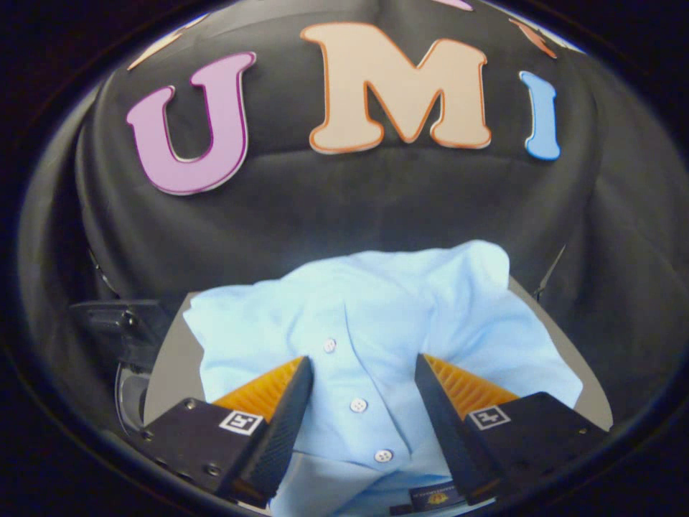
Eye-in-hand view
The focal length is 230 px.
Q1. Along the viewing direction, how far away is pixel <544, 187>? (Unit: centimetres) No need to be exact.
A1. 41

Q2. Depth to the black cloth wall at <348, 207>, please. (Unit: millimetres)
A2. 394

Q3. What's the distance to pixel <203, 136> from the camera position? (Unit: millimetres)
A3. 271

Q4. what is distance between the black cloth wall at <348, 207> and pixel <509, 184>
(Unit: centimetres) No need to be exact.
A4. 36

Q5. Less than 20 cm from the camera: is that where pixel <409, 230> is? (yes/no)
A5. no

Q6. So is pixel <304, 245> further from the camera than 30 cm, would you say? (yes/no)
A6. yes

